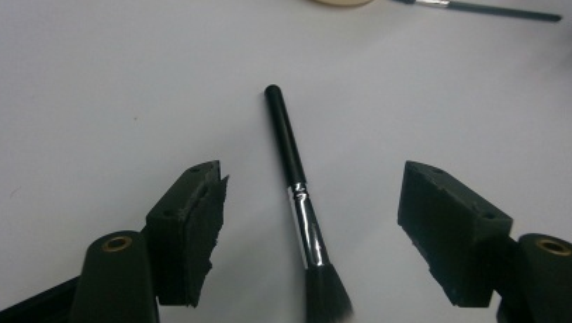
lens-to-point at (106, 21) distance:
0.23 m
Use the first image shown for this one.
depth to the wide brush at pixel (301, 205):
0.17 m
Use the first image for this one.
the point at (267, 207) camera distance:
0.18 m
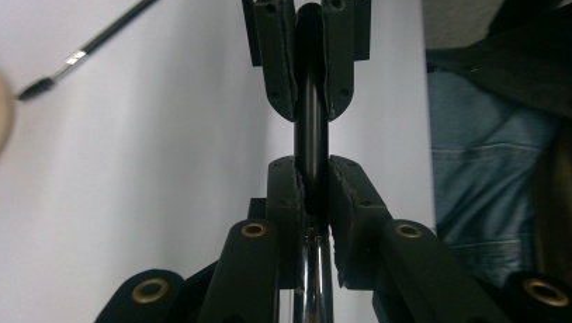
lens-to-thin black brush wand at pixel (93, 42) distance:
0.22 m
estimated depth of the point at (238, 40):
0.22 m
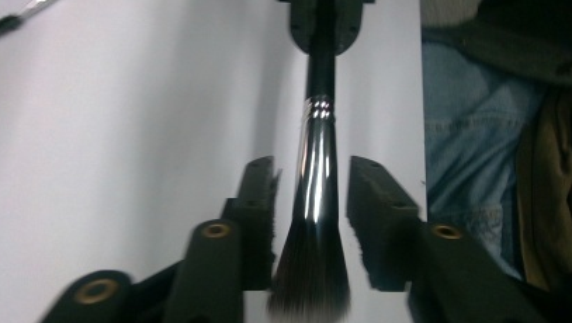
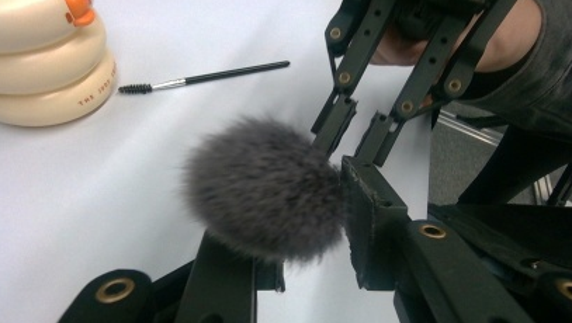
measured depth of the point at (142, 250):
0.20 m
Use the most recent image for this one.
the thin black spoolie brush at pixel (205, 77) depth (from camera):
0.29 m
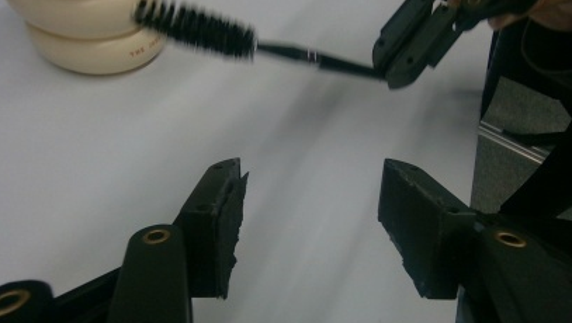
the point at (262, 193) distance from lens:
0.21 m
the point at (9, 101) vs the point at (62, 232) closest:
The point at (62, 232)
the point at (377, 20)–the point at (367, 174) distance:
0.23 m
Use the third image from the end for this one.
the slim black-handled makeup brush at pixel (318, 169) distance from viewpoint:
0.09 m
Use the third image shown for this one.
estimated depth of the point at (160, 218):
0.18 m
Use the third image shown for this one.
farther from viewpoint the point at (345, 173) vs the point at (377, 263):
The point at (345, 173)
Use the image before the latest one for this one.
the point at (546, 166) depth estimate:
0.38 m
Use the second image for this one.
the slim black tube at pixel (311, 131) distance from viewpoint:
0.09 m
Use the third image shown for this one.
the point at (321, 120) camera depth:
0.09 m
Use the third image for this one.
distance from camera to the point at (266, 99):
0.19 m
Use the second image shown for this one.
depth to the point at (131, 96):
0.21 m
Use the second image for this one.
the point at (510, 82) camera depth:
0.28 m
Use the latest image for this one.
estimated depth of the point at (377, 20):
0.37 m
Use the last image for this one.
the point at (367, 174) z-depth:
0.24 m
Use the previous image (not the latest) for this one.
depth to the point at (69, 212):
0.20 m
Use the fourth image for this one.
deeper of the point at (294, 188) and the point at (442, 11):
The point at (442, 11)
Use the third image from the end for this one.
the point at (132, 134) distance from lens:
0.19 m
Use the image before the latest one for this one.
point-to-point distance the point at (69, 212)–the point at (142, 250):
0.06 m
